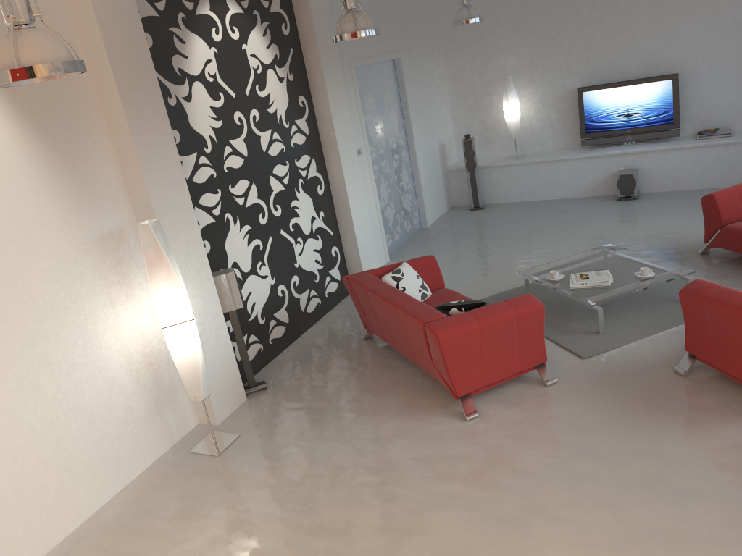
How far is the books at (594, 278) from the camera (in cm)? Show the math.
Opposite edges: (570, 281), (612, 277)
Actual size ≈ 38.9 cm
Size in the image = sqrt((612 - 570)^2 + (281 - 277)^2) = 42 px
Focal length ≈ 640 px
Depth = focal length * actual size / size in the image = 640 * 38.9 / 42 = 592.8 cm
